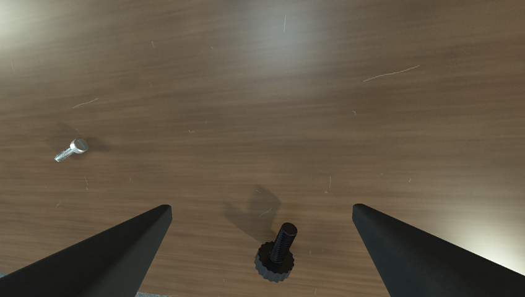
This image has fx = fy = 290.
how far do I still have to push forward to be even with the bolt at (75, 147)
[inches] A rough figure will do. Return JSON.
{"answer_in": 4}

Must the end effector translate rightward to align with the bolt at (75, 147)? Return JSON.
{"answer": false}

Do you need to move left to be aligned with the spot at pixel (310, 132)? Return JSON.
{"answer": false}

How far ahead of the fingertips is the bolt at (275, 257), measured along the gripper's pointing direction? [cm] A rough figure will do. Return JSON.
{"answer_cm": 6}

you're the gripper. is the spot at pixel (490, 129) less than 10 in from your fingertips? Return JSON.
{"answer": true}

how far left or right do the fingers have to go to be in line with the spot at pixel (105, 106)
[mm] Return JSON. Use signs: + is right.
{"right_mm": -115}

